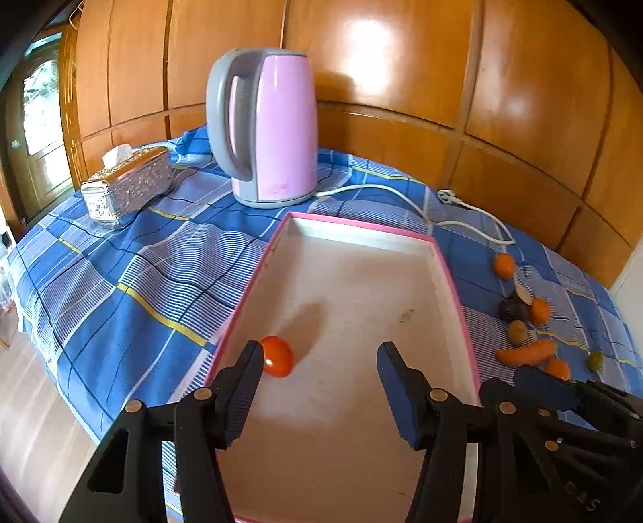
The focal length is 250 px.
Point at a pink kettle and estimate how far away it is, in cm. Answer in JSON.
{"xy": [260, 95], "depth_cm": 23.7}
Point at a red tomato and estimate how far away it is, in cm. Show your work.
Position in the image: (277, 355)
Edges: (274, 335), (280, 377)
Size in the image = sqrt((280 - 274)^2 + (377 - 335)^2) = 42 px
Actual size: about 2.9 cm
Distance = focal length * actual size / size in the image = 250 * 2.9 / 42 = 17.3 cm
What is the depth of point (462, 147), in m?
0.387
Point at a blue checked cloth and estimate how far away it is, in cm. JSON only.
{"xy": [123, 313], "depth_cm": 18.6}
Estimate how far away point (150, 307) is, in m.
0.197
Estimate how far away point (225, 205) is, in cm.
35.6
